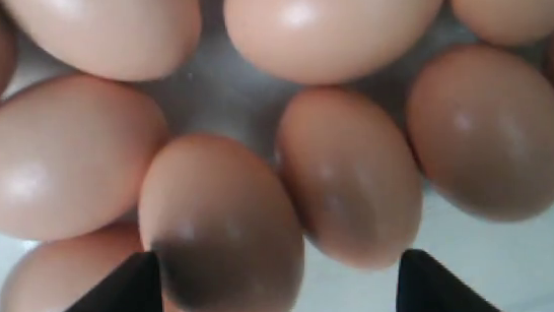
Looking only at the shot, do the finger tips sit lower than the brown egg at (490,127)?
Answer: Yes.
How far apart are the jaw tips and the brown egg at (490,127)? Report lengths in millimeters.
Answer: That's about 66 mm.
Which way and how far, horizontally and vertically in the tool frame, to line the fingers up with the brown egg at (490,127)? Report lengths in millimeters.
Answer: Move the gripper 53 mm to the right and 34 mm up.
